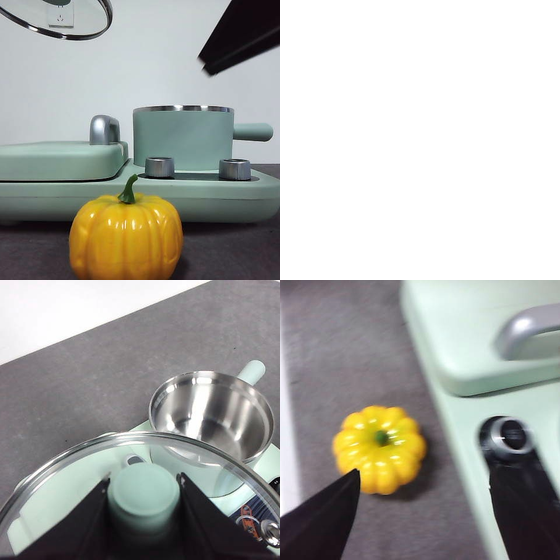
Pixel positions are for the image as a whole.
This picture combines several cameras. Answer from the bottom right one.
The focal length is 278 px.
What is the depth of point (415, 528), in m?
0.259
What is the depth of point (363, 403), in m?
0.312
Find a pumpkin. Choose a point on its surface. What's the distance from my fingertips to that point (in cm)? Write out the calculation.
Where the fingertips would meet: pixel (426, 477), depth ≈ 12.3 cm
Pumpkin: pixel (379, 448), depth ≈ 23.9 cm
Forward = object depth - fingertip depth = 23.9 - 12.3 = 11.6 cm
Right of the fingertips ≈ -3.9 cm
Down from the fingertips ≈ 0.3 cm
Distance = √(forward² + right² + down²) = √(11.6² + (-3.9)² + 0.3²) = 12.2 cm
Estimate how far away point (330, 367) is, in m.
0.328
